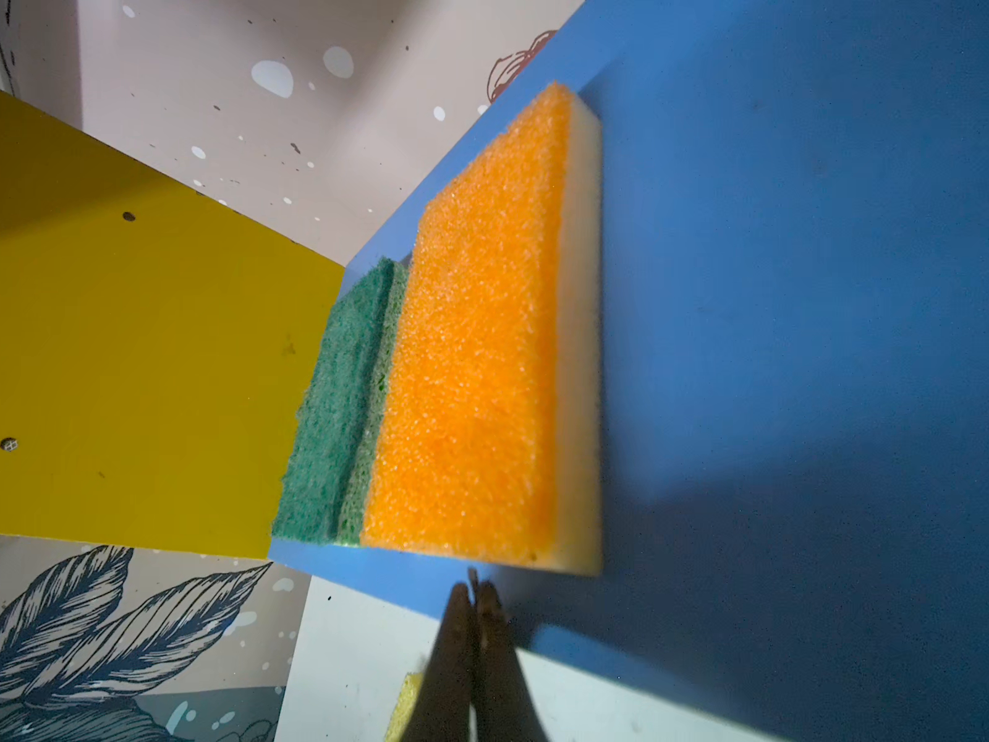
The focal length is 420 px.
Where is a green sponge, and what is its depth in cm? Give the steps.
Position in the image: (334, 413)
Edges: (301, 541), (368, 274)
Apparent size = √((368 − 301)² + (541 − 274)²) = 275 px
Real size ≈ 11.2 cm
Distance = focal length × real size ÷ apparent size = 420 × 11.2 ÷ 275 = 17.1 cm
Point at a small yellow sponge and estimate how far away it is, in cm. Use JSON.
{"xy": [486, 465], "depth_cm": 8.8}
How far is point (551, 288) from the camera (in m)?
0.092
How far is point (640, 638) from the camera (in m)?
0.072
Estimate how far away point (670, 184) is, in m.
0.095
